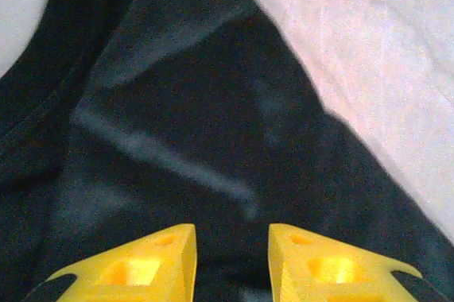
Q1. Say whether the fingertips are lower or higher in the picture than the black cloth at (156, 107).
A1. lower

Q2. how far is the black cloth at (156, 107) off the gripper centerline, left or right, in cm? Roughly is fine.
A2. left by 4

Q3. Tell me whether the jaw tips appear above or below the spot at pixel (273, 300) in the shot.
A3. above

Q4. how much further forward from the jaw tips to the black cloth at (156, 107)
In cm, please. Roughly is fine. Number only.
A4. 8

